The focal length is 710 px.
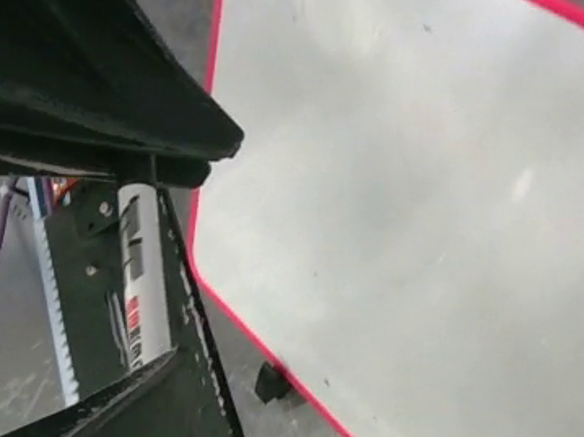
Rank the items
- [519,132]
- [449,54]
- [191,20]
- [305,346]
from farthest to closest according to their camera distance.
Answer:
[191,20]
[305,346]
[449,54]
[519,132]

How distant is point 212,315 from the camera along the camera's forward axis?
1.769 feet

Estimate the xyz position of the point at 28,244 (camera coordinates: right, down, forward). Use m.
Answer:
(-0.229, 0.025, 0.667)

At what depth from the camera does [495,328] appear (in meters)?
0.312

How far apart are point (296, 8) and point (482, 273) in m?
0.172

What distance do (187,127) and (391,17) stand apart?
0.153 meters

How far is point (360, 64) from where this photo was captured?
0.352 meters

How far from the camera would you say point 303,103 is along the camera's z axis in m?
0.393

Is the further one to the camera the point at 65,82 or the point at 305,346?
the point at 305,346

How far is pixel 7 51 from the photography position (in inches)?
7.49

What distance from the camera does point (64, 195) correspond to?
0.667 m

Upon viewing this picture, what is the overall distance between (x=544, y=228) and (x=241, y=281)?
0.814 ft

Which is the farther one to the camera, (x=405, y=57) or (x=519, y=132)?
(x=405, y=57)

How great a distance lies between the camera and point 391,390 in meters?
0.381

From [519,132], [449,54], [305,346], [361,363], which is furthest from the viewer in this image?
[305,346]

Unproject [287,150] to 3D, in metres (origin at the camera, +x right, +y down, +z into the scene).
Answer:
(-0.001, -0.038, 0.412)

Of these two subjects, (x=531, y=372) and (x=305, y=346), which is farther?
(x=305, y=346)

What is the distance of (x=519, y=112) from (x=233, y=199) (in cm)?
23.0

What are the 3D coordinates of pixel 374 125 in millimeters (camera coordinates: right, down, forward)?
(42, -45, 352)

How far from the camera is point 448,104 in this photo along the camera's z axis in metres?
0.312

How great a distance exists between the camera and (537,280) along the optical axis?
11.36 inches

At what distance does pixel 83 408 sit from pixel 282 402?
0.384 m

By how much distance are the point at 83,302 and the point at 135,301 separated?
0.431 metres
